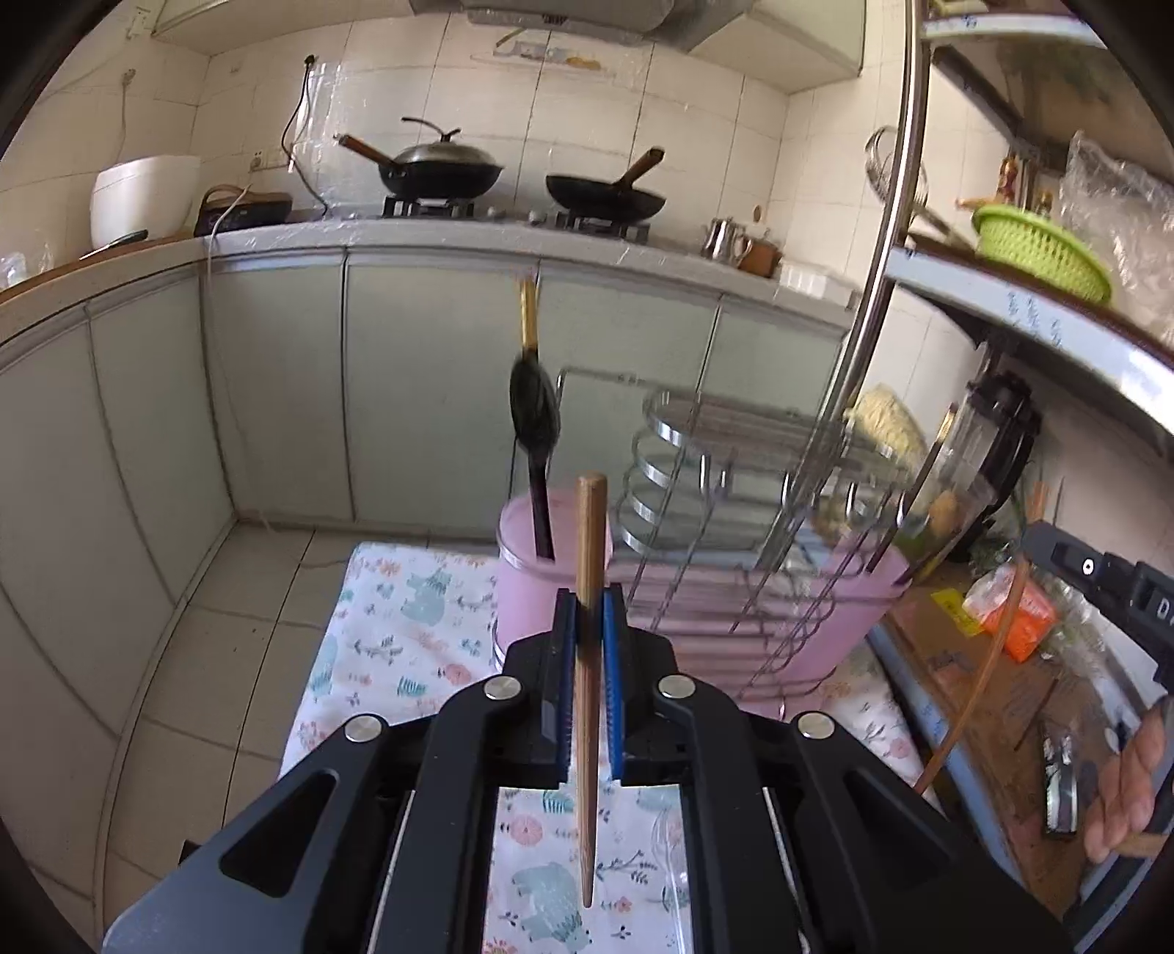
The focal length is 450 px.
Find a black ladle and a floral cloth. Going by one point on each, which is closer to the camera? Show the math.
Black ladle: pixel (532, 392), depth ≈ 21.4 cm
Floral cloth: pixel (409, 634), depth ≈ 32.6 cm
Depths: 21.4 < 32.6
Answer: black ladle
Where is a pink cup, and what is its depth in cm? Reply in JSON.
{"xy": [532, 581], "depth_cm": 21.6}
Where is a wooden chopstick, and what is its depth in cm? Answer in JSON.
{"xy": [593, 488], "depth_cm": 10.8}
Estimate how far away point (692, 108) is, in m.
1.04
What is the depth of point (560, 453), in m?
1.02
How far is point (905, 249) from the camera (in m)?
0.39
